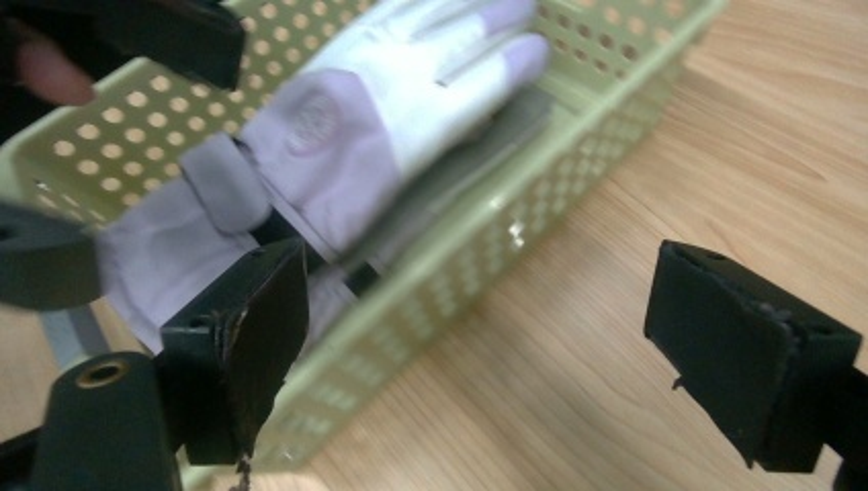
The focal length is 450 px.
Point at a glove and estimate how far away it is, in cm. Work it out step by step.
Pixel: (428, 62)
Endpoints: (277, 95), (373, 218)
Apparent size = √((373 − 277)² + (218 − 95)²) = 156 px
True size ≈ 7.2 cm
Depth = focal length × true size / apparent size = 450 × 7.2 / 156 = 20.8 cm
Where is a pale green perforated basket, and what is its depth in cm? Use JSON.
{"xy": [91, 158], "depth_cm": 23.3}
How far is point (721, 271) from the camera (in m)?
0.077
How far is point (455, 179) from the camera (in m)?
0.239
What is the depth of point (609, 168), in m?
0.239
